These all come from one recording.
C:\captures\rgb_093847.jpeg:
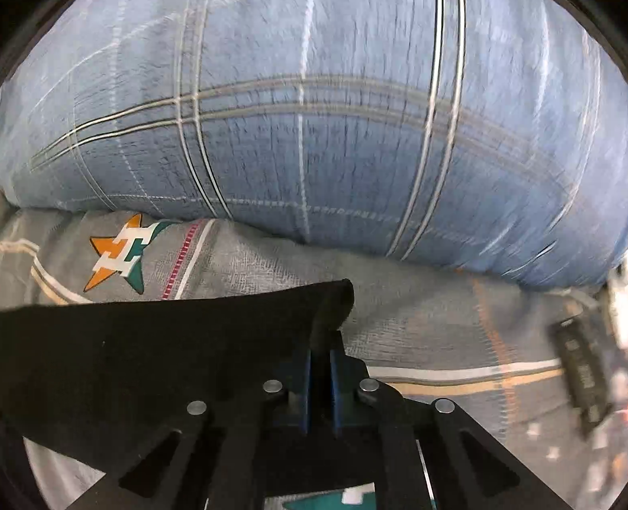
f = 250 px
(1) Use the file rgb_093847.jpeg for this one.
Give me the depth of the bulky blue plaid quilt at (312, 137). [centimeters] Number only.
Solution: 14
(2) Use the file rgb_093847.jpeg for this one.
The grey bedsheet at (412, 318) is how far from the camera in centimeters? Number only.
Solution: 15
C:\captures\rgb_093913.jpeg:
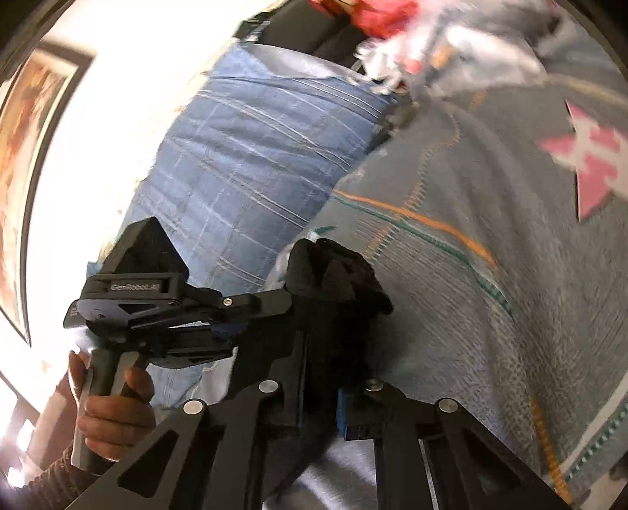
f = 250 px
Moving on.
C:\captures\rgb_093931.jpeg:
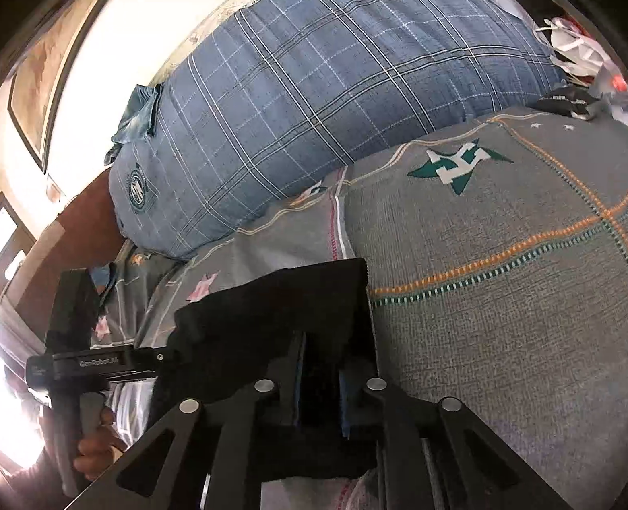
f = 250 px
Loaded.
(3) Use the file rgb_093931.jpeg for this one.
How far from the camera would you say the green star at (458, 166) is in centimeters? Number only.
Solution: 20
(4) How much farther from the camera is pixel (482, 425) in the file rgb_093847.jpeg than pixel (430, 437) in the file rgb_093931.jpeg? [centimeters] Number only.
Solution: 4
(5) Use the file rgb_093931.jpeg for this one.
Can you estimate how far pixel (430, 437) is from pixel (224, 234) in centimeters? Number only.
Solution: 58
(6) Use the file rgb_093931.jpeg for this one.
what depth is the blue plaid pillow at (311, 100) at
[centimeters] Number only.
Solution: 37
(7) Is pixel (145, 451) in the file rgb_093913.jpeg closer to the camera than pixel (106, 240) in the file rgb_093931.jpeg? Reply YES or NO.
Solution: YES
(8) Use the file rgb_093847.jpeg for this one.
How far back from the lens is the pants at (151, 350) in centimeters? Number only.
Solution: 12
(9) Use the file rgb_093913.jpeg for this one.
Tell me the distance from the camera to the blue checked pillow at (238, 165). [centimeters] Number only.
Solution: 47
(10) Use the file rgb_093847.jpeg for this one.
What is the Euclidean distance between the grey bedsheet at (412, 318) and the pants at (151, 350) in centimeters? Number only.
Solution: 17
